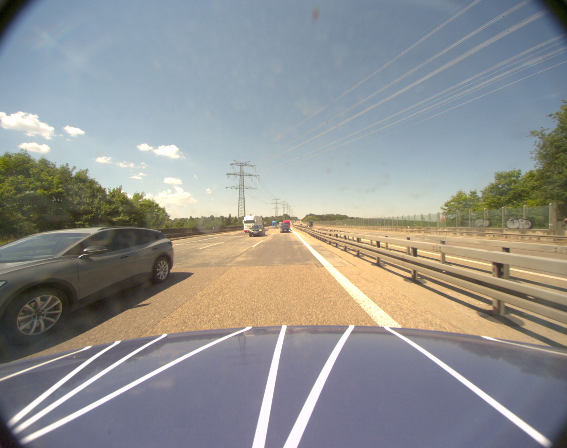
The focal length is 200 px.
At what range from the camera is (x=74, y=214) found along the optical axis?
2001cm

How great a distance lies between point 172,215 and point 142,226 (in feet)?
31.1

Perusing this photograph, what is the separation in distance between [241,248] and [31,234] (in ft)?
64.3

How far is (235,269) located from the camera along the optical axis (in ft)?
25.0

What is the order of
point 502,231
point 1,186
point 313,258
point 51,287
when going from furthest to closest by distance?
point 502,231, point 1,186, point 313,258, point 51,287

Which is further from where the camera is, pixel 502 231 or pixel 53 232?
pixel 502 231

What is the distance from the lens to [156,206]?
30301mm

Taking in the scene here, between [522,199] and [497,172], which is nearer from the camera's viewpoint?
[522,199]

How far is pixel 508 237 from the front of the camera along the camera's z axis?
73.0 feet

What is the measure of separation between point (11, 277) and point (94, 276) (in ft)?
3.02

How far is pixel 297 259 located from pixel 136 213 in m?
23.6

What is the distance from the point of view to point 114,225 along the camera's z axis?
22.7m

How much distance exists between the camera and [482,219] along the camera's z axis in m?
25.4

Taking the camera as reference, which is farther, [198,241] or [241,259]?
[198,241]

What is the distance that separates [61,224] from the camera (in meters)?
19.8

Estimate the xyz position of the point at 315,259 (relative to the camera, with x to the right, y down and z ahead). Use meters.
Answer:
(1.45, 1.52, 9.20)

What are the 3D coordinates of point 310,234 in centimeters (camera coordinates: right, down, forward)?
(348, 117, 2725)

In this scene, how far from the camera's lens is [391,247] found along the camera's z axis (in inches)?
235

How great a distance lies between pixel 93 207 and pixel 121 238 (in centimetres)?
2274

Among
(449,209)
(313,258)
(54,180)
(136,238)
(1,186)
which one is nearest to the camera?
(136,238)

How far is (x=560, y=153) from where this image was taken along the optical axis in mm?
18712

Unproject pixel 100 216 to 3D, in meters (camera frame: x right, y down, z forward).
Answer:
(-19.12, -1.03, 20.67)

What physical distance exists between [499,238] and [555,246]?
760 cm
